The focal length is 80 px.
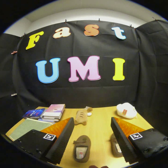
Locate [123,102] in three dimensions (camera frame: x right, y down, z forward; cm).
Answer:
(50.2, 26.9, 87.4)

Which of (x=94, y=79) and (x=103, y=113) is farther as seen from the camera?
(x=94, y=79)

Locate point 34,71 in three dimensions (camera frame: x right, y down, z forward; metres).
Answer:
(-0.645, -0.190, 0.822)

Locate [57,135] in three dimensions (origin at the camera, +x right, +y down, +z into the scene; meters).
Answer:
(-0.037, 0.076, 0.074)

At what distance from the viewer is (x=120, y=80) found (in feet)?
2.732

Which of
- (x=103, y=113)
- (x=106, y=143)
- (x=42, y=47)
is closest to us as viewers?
(x=106, y=143)

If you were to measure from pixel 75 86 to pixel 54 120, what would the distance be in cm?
46.9

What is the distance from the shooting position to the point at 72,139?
35.4 centimetres

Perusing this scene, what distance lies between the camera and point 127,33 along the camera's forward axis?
71.4 centimetres

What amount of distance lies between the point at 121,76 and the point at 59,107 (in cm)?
78.2

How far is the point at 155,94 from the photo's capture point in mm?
574

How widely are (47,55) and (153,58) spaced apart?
1.243 meters

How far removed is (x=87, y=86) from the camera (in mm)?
848

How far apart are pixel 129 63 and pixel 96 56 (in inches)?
16.60

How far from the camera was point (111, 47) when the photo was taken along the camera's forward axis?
770mm

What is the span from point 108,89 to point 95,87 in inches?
6.30

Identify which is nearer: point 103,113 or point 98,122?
point 98,122

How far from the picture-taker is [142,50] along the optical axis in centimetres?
68.4

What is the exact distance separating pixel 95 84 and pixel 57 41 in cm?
76.2

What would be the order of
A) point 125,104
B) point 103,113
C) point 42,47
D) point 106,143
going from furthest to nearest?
point 42,47
point 103,113
point 125,104
point 106,143

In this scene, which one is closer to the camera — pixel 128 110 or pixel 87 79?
pixel 128 110

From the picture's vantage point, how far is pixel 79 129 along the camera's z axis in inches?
18.04

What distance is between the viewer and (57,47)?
77.7cm
